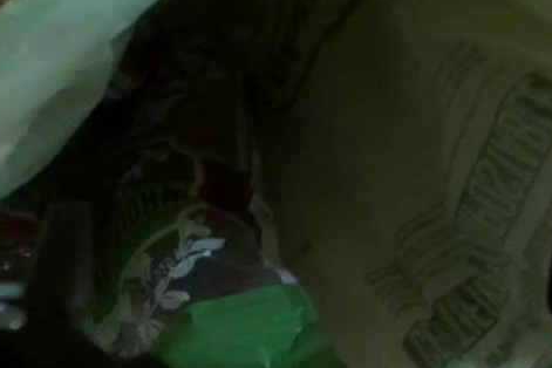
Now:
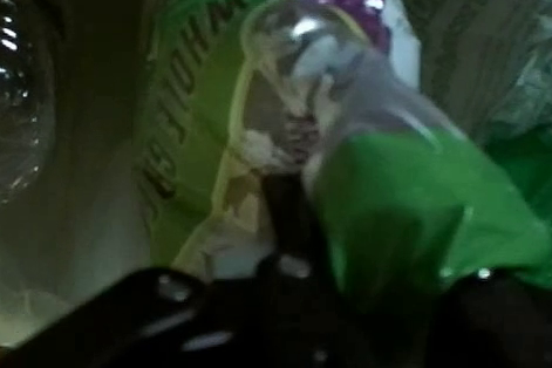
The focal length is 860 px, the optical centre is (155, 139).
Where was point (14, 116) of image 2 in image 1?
out of view
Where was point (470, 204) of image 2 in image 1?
moved
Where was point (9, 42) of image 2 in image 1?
hidden
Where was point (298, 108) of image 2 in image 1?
moved
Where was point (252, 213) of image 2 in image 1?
moved
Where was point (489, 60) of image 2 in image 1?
out of view
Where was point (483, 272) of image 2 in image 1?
on the gripper
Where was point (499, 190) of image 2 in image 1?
moved
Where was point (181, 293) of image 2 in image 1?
on the gripper
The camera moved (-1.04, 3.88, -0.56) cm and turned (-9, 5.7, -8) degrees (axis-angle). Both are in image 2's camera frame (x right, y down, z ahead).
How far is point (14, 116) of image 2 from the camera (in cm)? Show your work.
Match in image 1: out of view, so can't triangulate
Estimated depth ≈ 28.9 cm
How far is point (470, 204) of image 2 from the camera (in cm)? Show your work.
Match in image 1: it moved, so can't triangulate
Estimated depth ≈ 12.4 cm
